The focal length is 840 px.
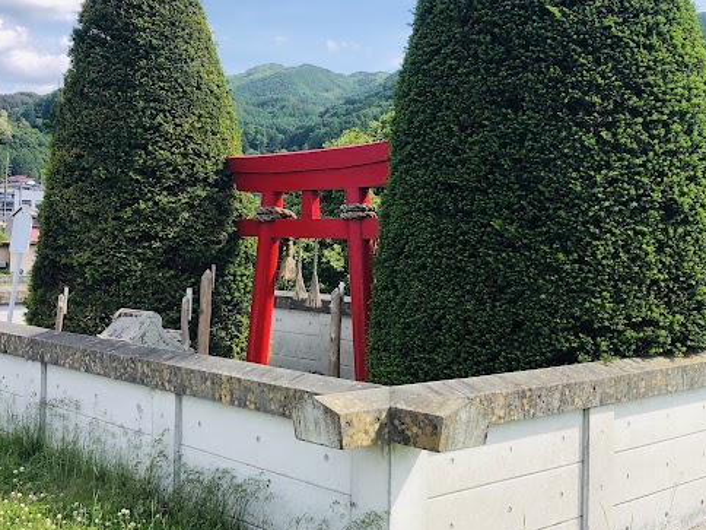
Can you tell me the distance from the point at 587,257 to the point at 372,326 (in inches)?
71.5

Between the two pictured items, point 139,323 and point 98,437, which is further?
point 139,323

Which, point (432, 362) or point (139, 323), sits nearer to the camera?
point (432, 362)

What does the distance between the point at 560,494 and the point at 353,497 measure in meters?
1.48

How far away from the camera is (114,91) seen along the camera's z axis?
9.10 meters

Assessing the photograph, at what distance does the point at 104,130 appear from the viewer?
906 centimetres

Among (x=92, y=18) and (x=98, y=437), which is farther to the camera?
(x=92, y=18)

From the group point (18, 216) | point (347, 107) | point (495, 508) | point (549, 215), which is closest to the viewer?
point (495, 508)

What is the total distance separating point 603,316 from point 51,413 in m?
4.47

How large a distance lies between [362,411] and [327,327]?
698 centimetres

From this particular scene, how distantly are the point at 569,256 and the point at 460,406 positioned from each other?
2.30 m

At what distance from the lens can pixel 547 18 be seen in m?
6.18

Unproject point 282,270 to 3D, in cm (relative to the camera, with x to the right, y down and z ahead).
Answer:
(-86, 7, 1021)

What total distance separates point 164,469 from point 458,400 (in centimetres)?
255

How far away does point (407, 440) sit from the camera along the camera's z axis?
13.3 ft

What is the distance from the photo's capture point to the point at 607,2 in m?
6.24

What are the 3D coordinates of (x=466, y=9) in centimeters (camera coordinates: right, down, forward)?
(87, -196, 643)

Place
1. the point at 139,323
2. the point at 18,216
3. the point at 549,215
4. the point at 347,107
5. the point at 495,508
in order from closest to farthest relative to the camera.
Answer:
the point at 495,508
the point at 549,215
the point at 139,323
the point at 18,216
the point at 347,107

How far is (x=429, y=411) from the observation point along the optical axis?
13.1ft

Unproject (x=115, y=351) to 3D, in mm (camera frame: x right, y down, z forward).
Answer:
(-1788, 647, 6339)

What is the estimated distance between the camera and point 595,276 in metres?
5.99

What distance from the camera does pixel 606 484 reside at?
215 inches

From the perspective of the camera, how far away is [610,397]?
5.45 metres
